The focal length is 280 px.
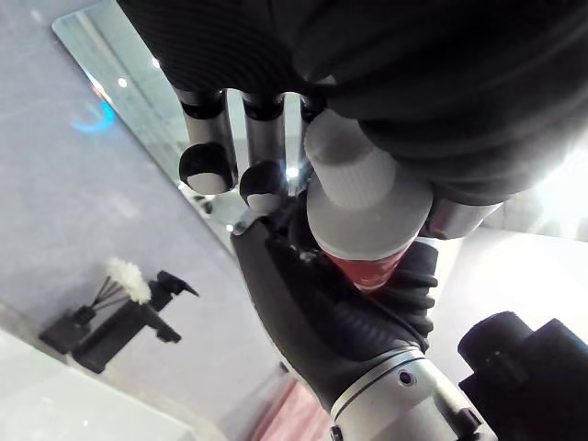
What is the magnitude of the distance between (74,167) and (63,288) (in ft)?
0.585

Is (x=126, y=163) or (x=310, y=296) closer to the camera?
(x=310, y=296)

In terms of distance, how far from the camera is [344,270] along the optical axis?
131mm

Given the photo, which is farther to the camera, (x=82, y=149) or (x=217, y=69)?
(x=82, y=149)

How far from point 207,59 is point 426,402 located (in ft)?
0.449

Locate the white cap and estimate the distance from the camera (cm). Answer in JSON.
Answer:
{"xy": [354, 184], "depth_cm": 10.2}

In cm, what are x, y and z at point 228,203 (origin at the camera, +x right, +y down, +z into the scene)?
(-15.5, -5.4, 57.4)

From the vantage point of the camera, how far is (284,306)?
12.6 centimetres

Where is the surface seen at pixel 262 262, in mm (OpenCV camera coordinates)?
(-19, 16, 131)

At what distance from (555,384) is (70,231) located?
21.47 inches

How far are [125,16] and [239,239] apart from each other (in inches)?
18.49

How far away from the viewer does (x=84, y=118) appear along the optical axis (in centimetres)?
39.5

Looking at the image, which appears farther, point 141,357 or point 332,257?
point 141,357

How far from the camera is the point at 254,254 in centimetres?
13.3

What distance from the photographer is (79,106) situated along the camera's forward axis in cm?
38.7

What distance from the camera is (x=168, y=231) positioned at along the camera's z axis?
509 mm

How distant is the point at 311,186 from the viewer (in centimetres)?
12.5

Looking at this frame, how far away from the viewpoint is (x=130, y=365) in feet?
1.629
